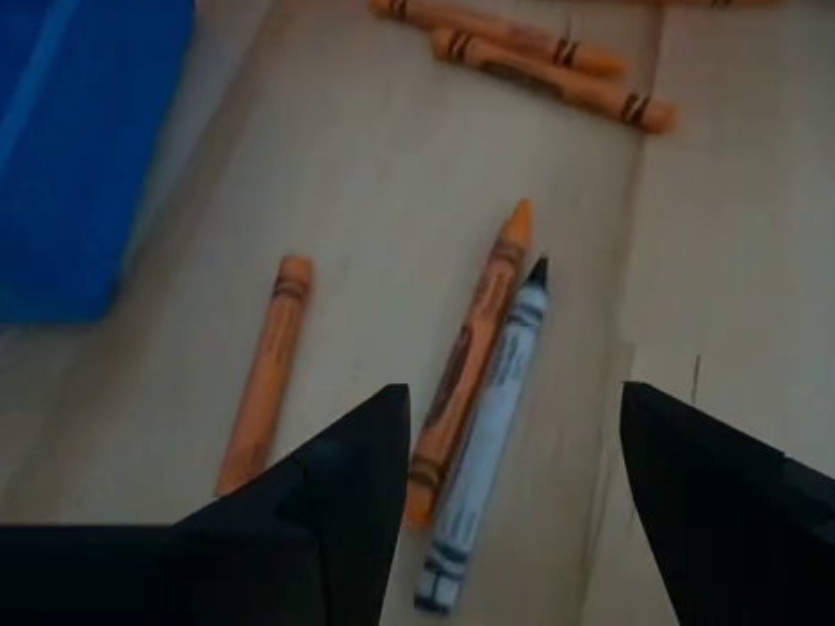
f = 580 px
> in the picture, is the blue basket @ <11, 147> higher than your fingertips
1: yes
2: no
1
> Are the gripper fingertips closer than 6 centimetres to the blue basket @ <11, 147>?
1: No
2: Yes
1
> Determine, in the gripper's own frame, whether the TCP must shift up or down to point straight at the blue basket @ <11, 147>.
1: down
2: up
2
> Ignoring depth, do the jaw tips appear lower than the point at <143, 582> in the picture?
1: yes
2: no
2
